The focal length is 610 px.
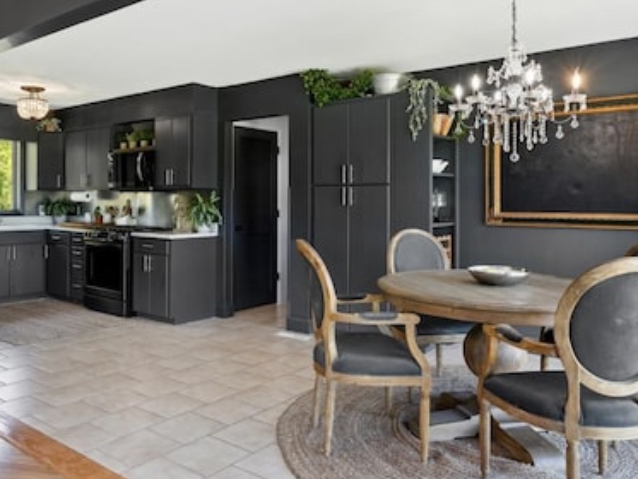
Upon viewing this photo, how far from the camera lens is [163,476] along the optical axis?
2581mm

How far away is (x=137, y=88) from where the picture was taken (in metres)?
6.24

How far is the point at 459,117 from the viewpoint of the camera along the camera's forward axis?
202 inches

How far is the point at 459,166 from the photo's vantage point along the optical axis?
17.4 feet

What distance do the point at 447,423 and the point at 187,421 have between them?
137 cm

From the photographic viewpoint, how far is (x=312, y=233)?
5599 mm

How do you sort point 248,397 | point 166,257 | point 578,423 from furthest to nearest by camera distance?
1. point 166,257
2. point 248,397
3. point 578,423

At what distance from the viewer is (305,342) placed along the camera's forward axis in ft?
17.1

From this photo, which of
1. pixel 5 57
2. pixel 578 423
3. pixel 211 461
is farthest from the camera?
pixel 5 57

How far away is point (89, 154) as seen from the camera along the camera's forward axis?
23.3 feet

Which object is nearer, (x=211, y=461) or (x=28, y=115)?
(x=211, y=461)

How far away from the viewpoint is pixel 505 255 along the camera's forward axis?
16.7 feet

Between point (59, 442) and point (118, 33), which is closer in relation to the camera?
point (59, 442)

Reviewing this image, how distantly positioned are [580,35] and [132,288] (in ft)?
15.0

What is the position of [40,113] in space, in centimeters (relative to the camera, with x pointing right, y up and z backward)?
(-268, 121, -566)

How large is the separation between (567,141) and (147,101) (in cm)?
416

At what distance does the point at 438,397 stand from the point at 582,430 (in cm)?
138

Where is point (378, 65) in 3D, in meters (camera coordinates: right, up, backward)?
(0.49, 1.47, -5.25)

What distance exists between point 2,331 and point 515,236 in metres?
4.57

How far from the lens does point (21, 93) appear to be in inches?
253

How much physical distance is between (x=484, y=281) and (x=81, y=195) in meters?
6.04

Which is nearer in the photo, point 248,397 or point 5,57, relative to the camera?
point 248,397

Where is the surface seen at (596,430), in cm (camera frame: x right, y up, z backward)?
(99, -69, -225)
